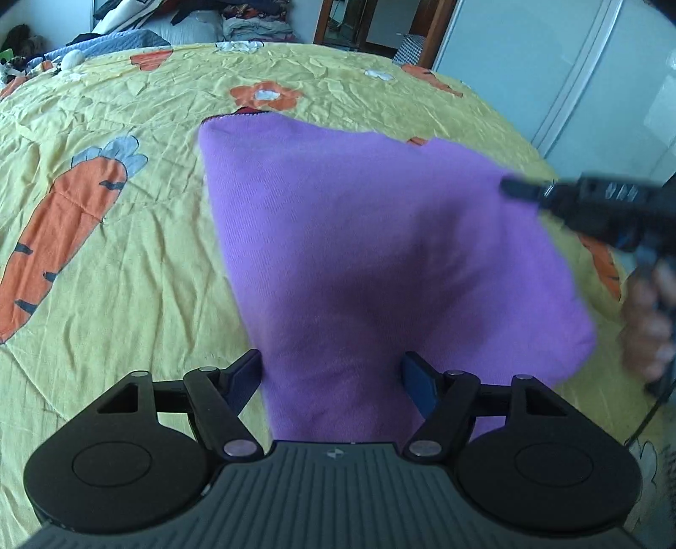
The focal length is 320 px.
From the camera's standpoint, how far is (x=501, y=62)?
795 millimetres

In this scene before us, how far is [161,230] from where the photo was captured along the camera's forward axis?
19.4cm

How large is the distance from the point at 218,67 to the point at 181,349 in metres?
0.47

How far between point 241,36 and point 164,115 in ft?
5.81

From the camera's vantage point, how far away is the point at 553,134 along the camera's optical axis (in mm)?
637

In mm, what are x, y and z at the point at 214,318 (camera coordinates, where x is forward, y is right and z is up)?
(168, -67, -20)

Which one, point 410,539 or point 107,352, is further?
point 107,352

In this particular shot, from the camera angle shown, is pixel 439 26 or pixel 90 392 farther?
pixel 439 26

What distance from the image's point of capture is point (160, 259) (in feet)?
0.59

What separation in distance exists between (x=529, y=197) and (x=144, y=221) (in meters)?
0.27

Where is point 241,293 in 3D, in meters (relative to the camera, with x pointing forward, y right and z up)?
(0.158, -0.048, -0.005)

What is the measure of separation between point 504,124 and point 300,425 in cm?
63.6

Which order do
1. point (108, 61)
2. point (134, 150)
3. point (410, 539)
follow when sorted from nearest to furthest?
1. point (410, 539)
2. point (134, 150)
3. point (108, 61)

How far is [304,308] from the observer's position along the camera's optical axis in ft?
0.47

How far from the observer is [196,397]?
7.7 cm

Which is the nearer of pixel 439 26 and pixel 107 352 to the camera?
pixel 107 352

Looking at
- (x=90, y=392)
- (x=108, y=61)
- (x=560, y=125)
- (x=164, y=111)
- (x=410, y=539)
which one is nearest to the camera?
(x=410, y=539)

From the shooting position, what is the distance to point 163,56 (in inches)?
16.56

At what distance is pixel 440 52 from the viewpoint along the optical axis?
43.57 inches

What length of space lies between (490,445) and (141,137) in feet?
1.16

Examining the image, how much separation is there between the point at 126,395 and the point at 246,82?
1.428 ft

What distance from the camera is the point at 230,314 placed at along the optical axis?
0.563 ft

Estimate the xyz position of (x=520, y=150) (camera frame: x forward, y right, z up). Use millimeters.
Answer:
(439, 320, 228)
